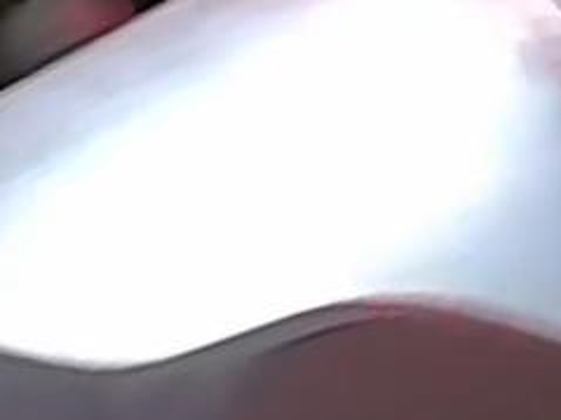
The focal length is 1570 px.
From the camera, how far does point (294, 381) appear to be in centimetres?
39.6

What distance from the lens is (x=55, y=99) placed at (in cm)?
45.4

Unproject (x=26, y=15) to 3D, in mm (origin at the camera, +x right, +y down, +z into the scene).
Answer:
(-74, -57, 457)

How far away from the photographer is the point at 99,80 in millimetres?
456

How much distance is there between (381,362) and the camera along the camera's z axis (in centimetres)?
40.0

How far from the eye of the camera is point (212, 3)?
45.7 centimetres

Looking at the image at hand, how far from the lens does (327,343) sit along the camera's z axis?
0.398 meters

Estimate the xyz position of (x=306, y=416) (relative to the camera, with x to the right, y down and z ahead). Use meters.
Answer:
(0.006, 0.051, 0.396)

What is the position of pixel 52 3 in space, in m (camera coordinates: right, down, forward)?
(-0.067, -0.061, 0.459)

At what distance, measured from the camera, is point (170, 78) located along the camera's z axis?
1.476 ft

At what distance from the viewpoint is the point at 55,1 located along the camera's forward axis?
1.505ft

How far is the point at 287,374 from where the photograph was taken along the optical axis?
1.301 ft
